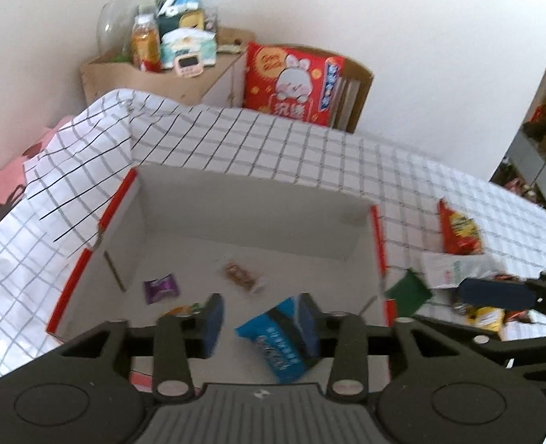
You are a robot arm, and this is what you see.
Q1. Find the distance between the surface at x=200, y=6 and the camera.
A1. 81.7 centimeters

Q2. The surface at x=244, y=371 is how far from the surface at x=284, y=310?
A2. 7.7 centimeters

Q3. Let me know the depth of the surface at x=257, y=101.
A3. 103.5 centimeters

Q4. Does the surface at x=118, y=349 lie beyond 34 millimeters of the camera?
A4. yes

